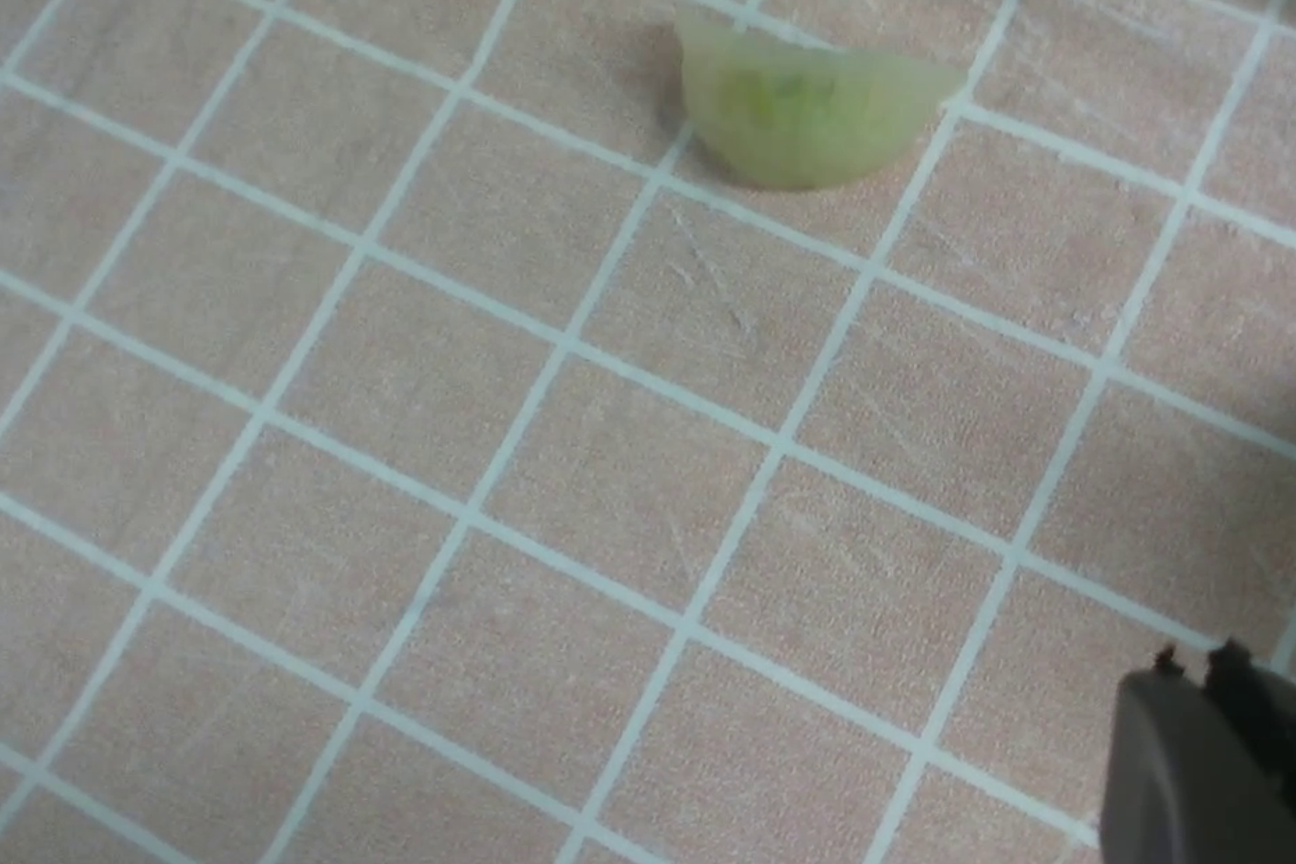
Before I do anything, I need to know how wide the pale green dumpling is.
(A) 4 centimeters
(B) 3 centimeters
B
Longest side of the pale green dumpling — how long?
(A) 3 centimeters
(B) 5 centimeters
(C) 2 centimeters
B
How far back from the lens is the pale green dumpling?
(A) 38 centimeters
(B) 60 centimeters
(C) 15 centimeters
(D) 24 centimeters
D
